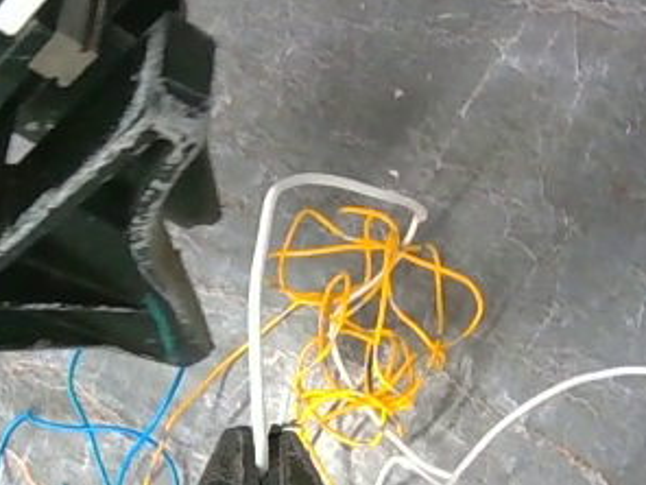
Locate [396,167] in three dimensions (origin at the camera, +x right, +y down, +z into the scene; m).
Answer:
(0.023, -0.024, 0.282)

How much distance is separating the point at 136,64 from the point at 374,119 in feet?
0.522

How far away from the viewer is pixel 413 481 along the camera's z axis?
26.2 centimetres

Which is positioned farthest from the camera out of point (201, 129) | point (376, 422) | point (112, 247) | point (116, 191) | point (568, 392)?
point (376, 422)

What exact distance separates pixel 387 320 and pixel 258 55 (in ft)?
0.348

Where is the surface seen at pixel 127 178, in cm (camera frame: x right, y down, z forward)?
(-3.4, -1.1, 15.0)

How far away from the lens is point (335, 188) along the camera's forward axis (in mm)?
289

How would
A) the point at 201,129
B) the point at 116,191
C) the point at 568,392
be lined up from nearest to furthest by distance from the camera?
1. the point at 201,129
2. the point at 116,191
3. the point at 568,392

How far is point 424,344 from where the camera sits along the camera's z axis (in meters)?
0.268

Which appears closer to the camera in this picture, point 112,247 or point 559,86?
point 112,247

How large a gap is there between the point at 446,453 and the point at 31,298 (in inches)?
5.37

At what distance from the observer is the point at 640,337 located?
0.797 feet

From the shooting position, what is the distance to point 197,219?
25.9 centimetres

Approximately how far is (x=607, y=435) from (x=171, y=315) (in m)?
0.129

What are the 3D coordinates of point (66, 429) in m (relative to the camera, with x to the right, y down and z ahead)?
(-0.099, 0.072, 0.320)

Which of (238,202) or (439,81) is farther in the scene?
(238,202)

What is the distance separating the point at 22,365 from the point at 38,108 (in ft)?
0.671

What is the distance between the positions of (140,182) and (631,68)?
0.166 meters

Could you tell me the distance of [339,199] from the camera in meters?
0.288

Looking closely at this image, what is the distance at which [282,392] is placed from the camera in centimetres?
28.5

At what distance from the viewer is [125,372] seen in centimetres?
31.3

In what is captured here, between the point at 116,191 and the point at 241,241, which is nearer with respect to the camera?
the point at 116,191

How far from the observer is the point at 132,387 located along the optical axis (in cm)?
31.1
